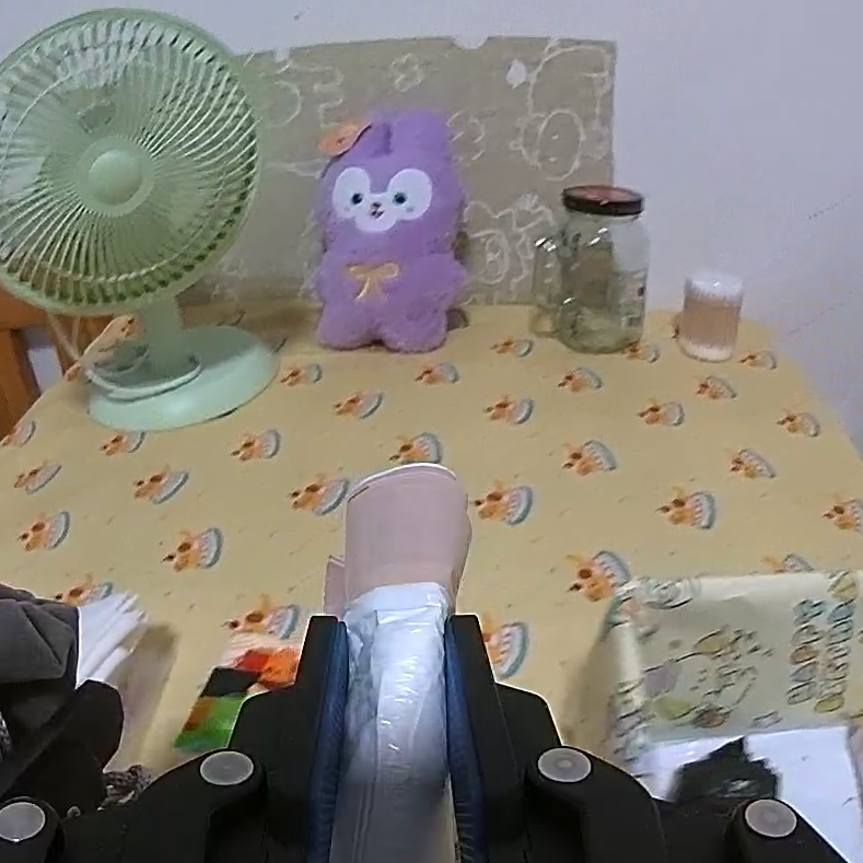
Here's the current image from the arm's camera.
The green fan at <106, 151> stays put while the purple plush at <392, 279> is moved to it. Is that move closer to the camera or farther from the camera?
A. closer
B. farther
A
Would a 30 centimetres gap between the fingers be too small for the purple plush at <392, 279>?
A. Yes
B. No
B
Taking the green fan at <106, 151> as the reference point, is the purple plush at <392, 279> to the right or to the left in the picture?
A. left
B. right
B
